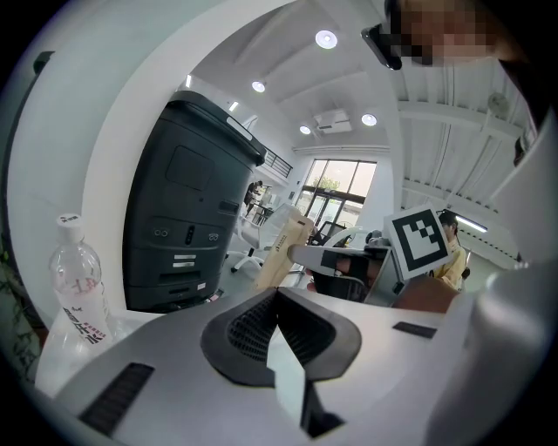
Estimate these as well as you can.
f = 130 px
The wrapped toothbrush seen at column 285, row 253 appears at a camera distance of 20.2cm.
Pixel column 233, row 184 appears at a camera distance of 55.3cm.
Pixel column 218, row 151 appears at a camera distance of 43.5cm.
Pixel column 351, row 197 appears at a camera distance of 462.7cm.
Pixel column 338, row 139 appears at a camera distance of 462.9cm.
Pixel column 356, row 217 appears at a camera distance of 443.1cm.
